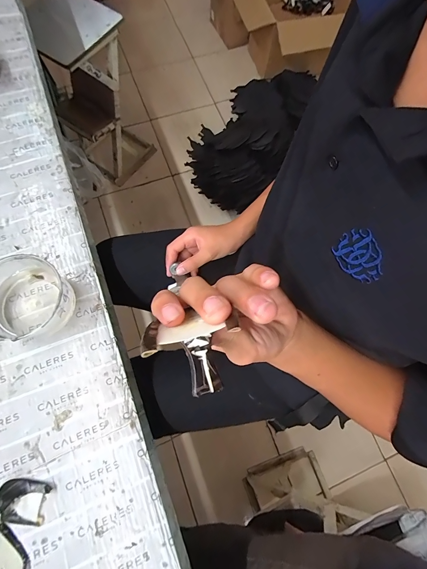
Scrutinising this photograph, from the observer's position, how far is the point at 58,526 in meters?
0.37

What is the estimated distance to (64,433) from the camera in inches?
15.55

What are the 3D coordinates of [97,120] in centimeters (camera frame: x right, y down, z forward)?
(-61.5, -88.3, 146.6)

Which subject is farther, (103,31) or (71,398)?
(103,31)

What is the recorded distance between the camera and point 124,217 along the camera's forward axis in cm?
141.9

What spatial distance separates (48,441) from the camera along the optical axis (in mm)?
392

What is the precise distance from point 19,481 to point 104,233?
1.14 metres

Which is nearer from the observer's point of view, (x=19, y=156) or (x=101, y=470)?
(x=101, y=470)

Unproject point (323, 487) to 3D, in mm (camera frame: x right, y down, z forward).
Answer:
(456, 830, 1145)

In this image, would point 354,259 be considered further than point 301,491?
No

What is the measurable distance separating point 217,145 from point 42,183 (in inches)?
43.90

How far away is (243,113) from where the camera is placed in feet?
4.97

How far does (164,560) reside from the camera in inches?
14.23

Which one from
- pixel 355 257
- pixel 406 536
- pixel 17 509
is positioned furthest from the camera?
pixel 406 536

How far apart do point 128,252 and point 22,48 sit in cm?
50.3

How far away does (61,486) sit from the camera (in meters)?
0.38

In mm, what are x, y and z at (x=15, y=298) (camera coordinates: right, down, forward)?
(-301, 20, 432)

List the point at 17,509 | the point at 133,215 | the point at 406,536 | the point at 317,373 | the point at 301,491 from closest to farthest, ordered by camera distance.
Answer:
the point at 317,373, the point at 17,509, the point at 406,536, the point at 301,491, the point at 133,215

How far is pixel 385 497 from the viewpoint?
1133mm

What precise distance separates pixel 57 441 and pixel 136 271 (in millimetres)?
286

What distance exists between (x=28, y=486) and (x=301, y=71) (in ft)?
6.46

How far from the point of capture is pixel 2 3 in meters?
0.62

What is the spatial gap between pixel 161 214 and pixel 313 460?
1.34 meters
